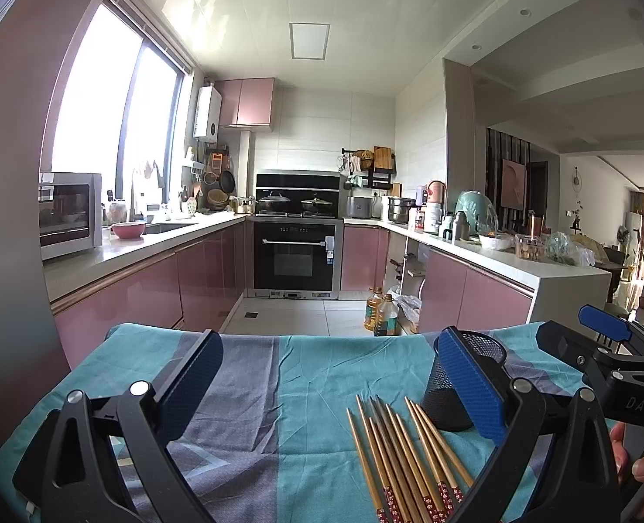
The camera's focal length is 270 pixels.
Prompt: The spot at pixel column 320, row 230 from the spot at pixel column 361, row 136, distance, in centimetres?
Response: That's roughly 126.6 centimetres.

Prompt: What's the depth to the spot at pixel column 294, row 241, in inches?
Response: It's about 96.4 inches away.

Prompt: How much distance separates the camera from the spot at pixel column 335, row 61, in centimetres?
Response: Depth: 196.8 centimetres.

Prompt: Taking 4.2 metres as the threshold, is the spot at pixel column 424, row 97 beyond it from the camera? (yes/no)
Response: no

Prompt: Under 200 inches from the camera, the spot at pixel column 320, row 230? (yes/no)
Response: yes

